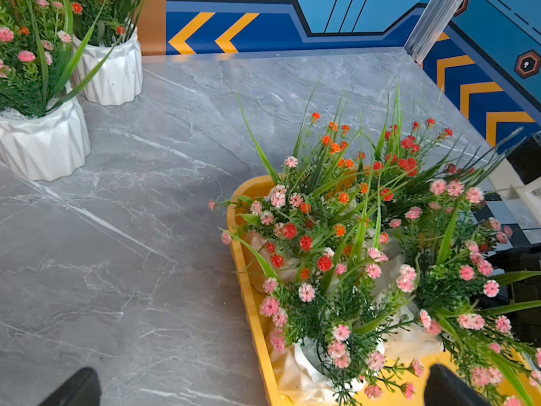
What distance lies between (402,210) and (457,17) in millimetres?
650

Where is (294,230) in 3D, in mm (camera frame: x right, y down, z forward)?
(16, 16, 221)

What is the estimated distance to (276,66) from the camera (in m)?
0.61

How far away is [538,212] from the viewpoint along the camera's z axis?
254mm

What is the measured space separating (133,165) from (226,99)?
18.4 cm

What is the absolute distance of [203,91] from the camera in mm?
519

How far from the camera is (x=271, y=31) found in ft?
2.07

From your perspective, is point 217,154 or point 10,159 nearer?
point 10,159

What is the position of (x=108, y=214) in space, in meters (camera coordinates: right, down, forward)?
(-0.182, 0.012, 0.372)

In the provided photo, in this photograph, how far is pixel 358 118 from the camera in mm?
585

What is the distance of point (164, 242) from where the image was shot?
372 mm

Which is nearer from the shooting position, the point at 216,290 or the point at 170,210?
the point at 216,290

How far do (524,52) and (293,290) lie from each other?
0.69 metres

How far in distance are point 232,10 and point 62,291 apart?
0.48 metres

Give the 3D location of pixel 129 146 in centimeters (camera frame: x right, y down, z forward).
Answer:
(-18.3, -6.9, 42.9)

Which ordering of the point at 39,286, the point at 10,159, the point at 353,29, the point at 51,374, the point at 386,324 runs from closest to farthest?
the point at 386,324 → the point at 51,374 → the point at 39,286 → the point at 10,159 → the point at 353,29

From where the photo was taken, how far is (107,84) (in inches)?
16.87

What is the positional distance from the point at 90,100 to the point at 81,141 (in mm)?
104

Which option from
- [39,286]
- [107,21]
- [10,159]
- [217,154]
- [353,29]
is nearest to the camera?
[39,286]

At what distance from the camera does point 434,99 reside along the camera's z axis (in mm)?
684

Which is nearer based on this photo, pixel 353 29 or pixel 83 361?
pixel 83 361

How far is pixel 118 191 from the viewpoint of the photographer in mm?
390

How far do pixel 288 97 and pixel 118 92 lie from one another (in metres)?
0.27
